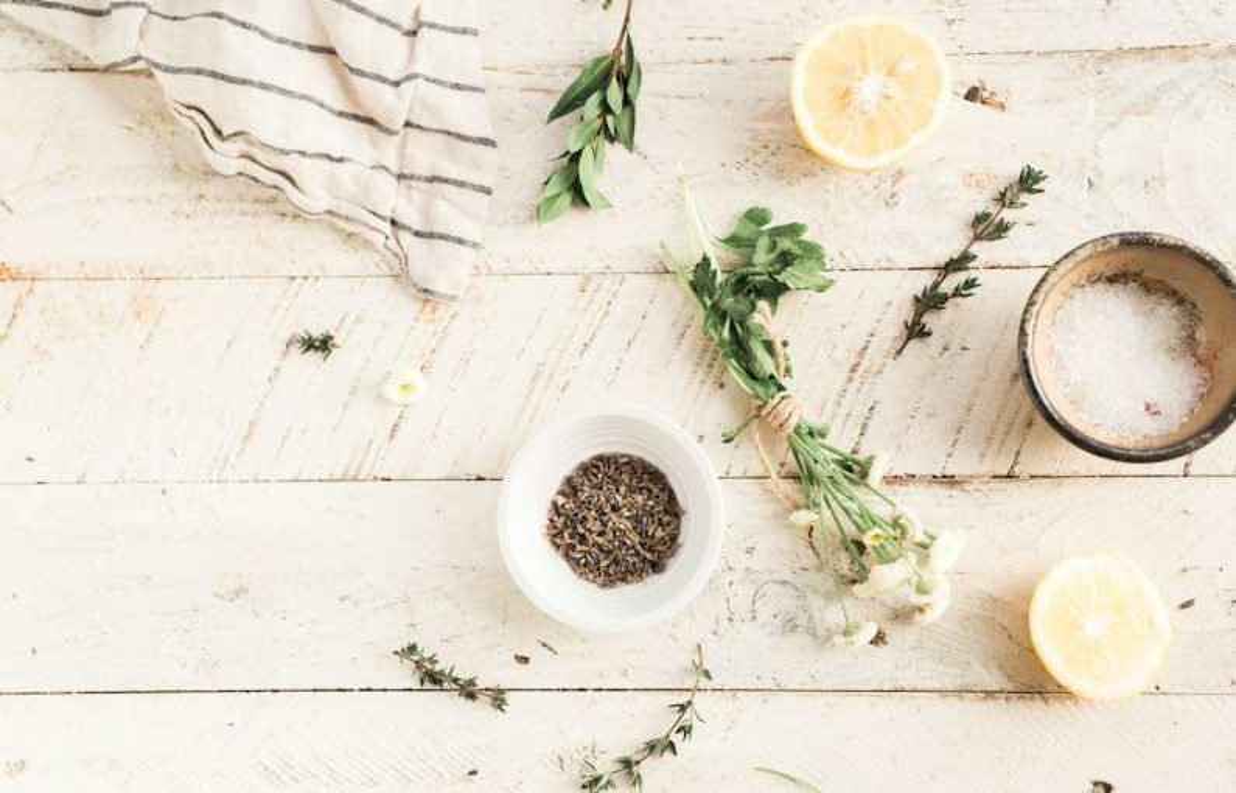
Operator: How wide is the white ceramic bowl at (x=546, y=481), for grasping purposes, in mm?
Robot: approx. 88 mm
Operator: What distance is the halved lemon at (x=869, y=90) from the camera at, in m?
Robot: approx. 0.625 m
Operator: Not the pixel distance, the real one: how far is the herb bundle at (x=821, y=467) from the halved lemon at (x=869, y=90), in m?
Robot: approx. 0.144 m
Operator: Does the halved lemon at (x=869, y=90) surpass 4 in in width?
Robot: no
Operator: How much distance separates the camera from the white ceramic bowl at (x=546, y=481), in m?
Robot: approx. 0.651 m
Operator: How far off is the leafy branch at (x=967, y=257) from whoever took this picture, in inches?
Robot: approx. 25.5 in
